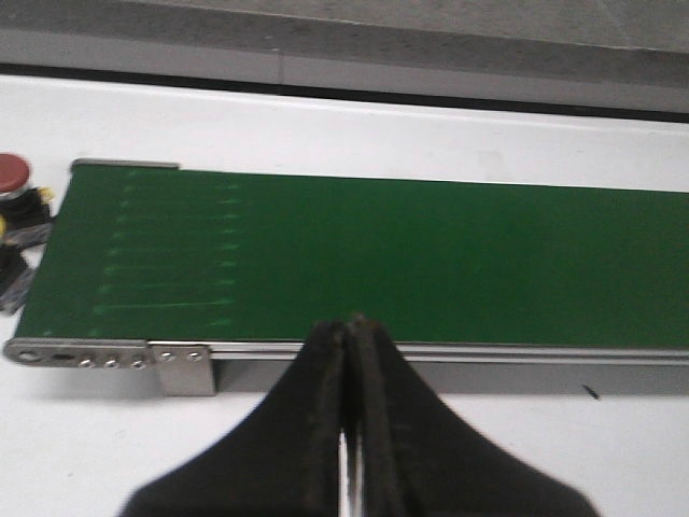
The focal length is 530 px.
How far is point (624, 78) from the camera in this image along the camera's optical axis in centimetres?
59.4

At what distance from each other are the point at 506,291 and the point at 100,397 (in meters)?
0.283

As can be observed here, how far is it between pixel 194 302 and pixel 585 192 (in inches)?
12.87

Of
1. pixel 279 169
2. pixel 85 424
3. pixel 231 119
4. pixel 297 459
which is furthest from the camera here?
pixel 231 119

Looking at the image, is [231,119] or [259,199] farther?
[231,119]

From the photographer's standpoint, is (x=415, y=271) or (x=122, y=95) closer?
(x=415, y=271)

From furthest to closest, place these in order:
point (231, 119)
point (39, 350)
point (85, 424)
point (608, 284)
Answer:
point (231, 119) → point (608, 284) → point (85, 424) → point (39, 350)

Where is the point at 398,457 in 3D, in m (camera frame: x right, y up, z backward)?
(0.007, -0.028, -0.068)

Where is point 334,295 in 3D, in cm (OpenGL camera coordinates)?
(-0.7, -4.0, -34.8)

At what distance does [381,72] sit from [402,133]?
7.1 centimetres

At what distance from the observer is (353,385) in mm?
104

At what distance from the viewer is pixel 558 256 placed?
0.394 m

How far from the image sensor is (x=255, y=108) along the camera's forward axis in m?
0.572

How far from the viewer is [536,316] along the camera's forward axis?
1.167 ft

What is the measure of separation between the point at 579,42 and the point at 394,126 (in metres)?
0.207

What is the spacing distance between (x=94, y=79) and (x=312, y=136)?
0.801 feet

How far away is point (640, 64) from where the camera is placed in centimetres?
57.6

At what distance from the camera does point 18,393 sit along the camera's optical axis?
0.348 meters

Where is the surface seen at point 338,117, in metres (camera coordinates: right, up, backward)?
(-0.007, 0.128, -0.578)

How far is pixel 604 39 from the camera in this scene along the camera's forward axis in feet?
1.842

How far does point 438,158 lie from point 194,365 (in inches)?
13.27

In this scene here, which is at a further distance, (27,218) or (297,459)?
(27,218)

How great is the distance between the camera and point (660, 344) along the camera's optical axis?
0.352m
